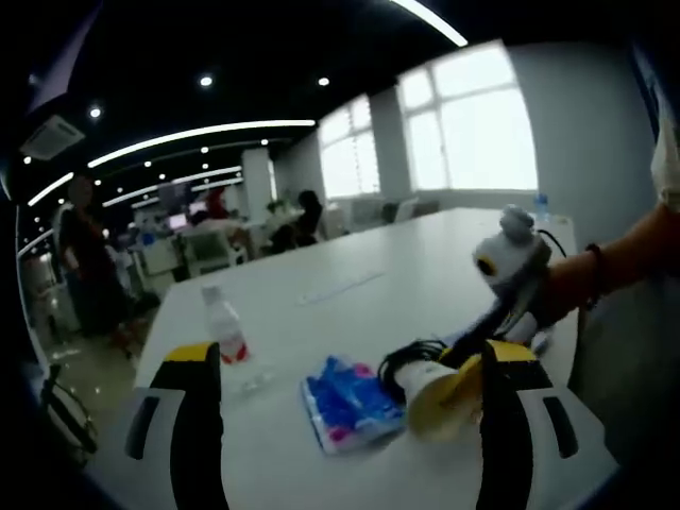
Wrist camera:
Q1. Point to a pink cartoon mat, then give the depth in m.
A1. no pink cartoon mat in view

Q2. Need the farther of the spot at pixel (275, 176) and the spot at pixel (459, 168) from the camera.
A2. the spot at pixel (275, 176)

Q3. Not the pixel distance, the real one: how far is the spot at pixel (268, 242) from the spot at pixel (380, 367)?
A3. about 2.96 m

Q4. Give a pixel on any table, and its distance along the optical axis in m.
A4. (425, 250), 0.86 m

